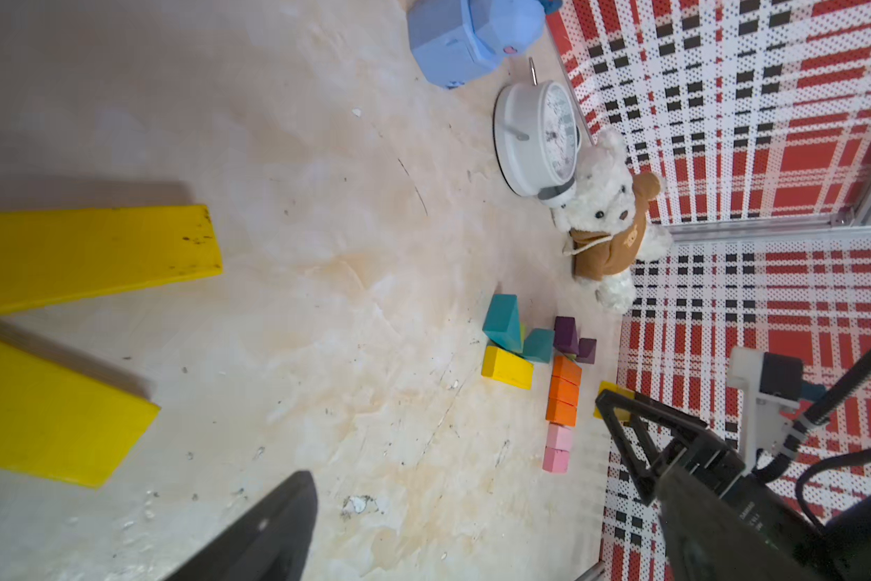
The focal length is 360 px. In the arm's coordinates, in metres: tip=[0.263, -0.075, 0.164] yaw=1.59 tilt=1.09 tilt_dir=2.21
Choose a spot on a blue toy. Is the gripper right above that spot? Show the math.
Blue toy: pixel (479, 21)
Where the gripper would land: (229, 412)
Gap right in the picture ≈ 0.110 m
Gap up in the picture ≈ 0.236 m
Picture right, in the arm's axes = (cos(yaw), sin(yaw)) = (cos(1.59), sin(1.59)) = (-0.019, 1.000)
Picture up, in the arm's axes = (-sin(yaw), cos(yaw)) = (-1.000, -0.019)
Move = gap right × picture right + gap up × picture up = 0.110 × (-0.019, 1.000) + 0.236 × (-1.000, -0.019) = (-0.238, 0.106) m
New position = tip + move = (0.263, -0.075) + (-0.238, 0.106) = (0.025, 0.031) m
Length of the move = √((-0.238)² + 0.106²) = 0.261 m
Lined up (within 0.02 m)? 0.261 ≥ 0.02, so no
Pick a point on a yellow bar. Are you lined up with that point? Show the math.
Yellow bar: pixel (168, 239)
Where the gripper would land: (229, 412)
Gap right in the picture ≈ -0.033 m
Gap up in the picture ≈ 0.074 m
Picture right, in the arm's axes = (cos(yaw), sin(yaw)) = (cos(1.59), sin(1.59)) = (-0.019, 1.000)
Picture up, in the arm's axes = (-sin(yaw), cos(yaw)) = (-1.000, -0.019)
Move = gap right × picture right + gap up × picture up = -0.033 × (-0.019, 1.000) + 0.074 × (-1.000, -0.019) = (-0.073, -0.034) m
New position = tip + move = (0.263, -0.075) + (-0.073, -0.034) = (0.190, -0.109) m
Length of the move = √((-0.073)² + (-0.034)²) = 0.081 m
Lined up (within 0.02 m)? 0.081 ≥ 0.02, so no
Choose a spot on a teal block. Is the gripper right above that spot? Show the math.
Teal block: pixel (500, 327)
Where the gripper would land: (229, 412)
Gap right in the picture ≈ 0.226 m
Gap up in the picture ≈ 0.036 m
Picture right, in the arm's axes = (cos(yaw), sin(yaw)) = (cos(1.59), sin(1.59)) = (-0.019, 1.000)
Picture up, in the arm's axes = (-sin(yaw), cos(yaw)) = (-1.000, -0.019)
Move = gap right × picture right + gap up × picture up = 0.226 × (-0.019, 1.000) + 0.036 × (-1.000, -0.019) = (-0.040, 0.225) m
New position = tip + move = (0.263, -0.075) + (-0.040, 0.225) = (0.223, 0.150) m
Length of the move = √((-0.040)² + 0.225²) = 0.229 m
Lined up (within 0.02 m)? 0.229 ≥ 0.02, so no
